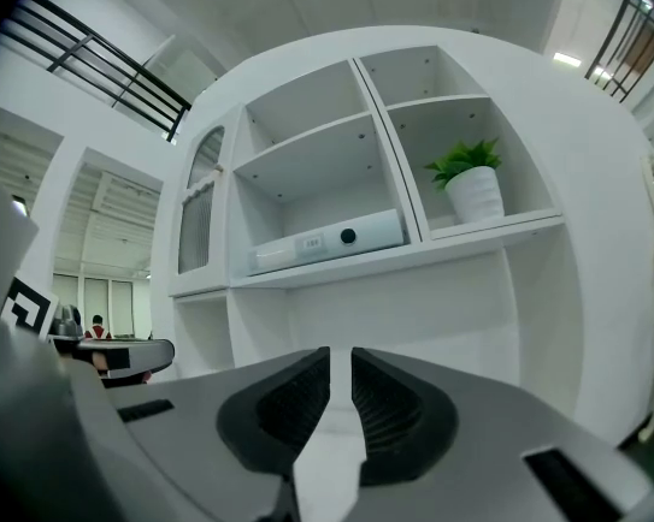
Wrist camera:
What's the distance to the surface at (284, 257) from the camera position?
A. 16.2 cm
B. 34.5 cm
B.
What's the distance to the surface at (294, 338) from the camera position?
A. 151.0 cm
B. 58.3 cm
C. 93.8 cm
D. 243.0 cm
B.
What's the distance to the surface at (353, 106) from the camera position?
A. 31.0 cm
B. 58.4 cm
B.
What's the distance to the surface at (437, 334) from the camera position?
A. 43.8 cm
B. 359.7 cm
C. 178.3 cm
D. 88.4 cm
A.
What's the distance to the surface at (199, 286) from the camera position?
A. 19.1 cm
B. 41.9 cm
B.
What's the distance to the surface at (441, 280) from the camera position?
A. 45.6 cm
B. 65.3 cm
A.
